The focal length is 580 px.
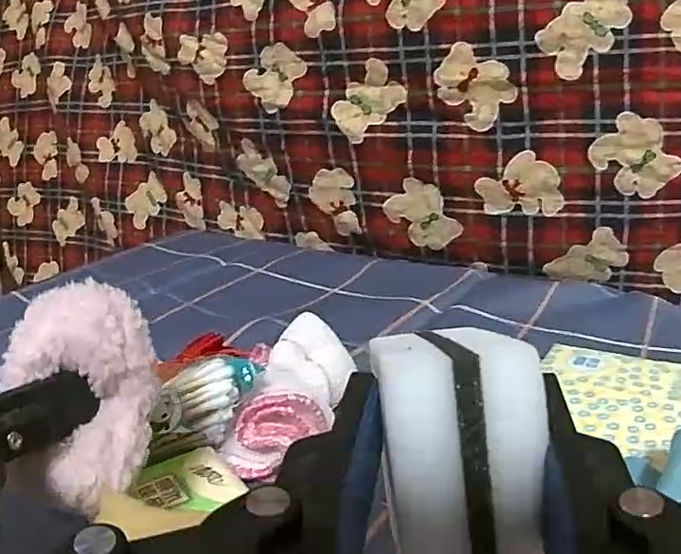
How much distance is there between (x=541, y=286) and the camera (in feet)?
1.570

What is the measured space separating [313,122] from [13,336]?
0.430 metres

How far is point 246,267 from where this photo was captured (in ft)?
1.878

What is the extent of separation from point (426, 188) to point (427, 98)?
8.2cm

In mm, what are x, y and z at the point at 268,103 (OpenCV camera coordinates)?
(-77, -173, 571)

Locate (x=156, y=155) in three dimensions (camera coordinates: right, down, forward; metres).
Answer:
(-0.250, -0.156, 0.740)

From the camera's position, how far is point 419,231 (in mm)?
542

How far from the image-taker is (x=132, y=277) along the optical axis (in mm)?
557

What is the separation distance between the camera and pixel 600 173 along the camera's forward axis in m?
0.432

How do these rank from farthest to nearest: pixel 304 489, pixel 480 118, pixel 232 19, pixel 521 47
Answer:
pixel 232 19 → pixel 480 118 → pixel 521 47 → pixel 304 489

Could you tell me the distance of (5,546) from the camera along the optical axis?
0.217 m

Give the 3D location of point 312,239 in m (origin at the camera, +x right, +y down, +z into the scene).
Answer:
(-0.031, -0.040, 0.630)

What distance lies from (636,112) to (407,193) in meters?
0.218

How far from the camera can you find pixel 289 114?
56.3 cm

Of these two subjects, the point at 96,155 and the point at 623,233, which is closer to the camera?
the point at 623,233

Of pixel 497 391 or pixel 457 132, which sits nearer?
pixel 497 391

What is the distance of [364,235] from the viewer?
58.2 cm

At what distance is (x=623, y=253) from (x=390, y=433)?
426mm

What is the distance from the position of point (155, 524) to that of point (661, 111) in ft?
1.414

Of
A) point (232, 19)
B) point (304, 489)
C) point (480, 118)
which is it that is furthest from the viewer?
point (232, 19)

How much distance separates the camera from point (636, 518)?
69 mm

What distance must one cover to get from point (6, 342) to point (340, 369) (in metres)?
0.286

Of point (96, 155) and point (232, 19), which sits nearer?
point (232, 19)
